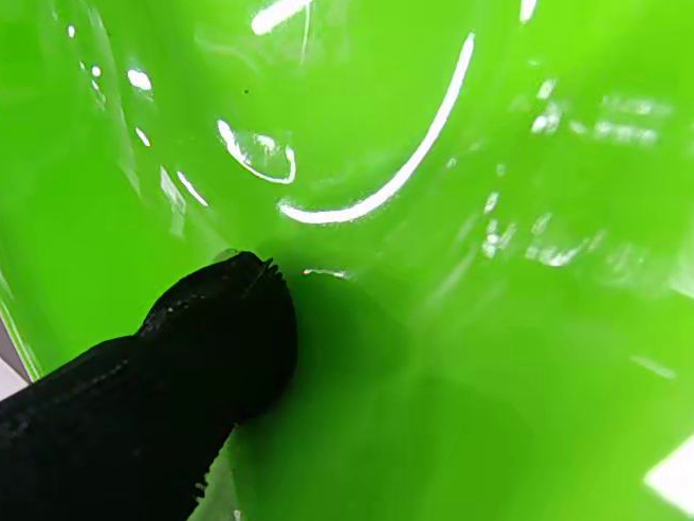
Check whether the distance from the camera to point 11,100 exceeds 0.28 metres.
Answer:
no
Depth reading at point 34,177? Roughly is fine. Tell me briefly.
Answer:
The camera is 0.13 metres from point 34,177.
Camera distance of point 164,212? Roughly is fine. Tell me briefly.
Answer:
Roughly 0.13 metres.
